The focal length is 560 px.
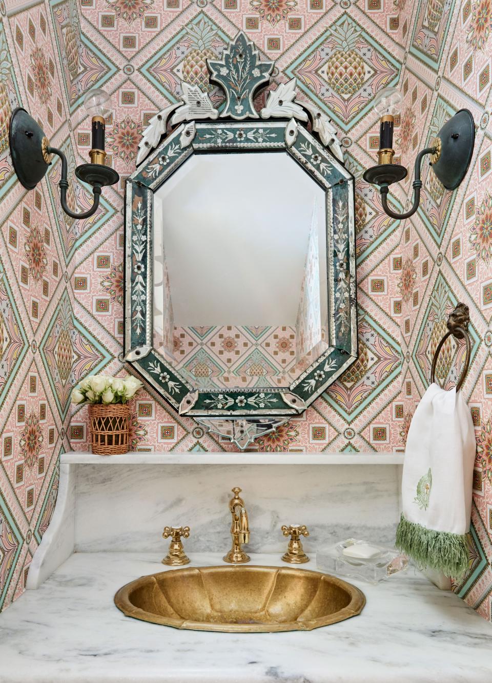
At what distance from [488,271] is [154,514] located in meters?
1.00

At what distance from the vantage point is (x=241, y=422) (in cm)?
144

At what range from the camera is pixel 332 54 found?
156 centimetres

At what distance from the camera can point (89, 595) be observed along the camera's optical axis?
3.82ft

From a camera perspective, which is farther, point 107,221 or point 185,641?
point 107,221

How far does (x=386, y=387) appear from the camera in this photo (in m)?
1.50

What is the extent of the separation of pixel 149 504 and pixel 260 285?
644mm

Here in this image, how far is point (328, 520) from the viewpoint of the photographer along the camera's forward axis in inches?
57.5

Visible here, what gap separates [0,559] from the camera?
3.53 ft

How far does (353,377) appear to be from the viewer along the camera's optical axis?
4.92 ft

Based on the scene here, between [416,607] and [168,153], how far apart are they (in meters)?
1.23

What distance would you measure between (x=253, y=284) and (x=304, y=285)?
13 cm

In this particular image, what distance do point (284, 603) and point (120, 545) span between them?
0.46 metres

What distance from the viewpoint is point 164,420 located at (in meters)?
1.49

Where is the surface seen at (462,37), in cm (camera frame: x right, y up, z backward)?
(45, 64, -117)

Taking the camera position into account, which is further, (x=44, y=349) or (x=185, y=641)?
(x=44, y=349)

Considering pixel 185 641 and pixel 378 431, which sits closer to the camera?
pixel 185 641

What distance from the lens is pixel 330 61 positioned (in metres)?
1.56

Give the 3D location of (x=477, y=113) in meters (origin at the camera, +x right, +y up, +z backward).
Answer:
(0.45, 0.45, -1.09)

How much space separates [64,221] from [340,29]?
3.06 feet

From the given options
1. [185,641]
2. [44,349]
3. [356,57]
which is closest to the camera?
[185,641]

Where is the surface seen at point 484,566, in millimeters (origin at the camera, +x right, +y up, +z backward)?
(450, -424, -1052)

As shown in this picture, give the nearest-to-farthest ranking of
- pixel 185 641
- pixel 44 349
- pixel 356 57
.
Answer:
pixel 185 641 → pixel 44 349 → pixel 356 57
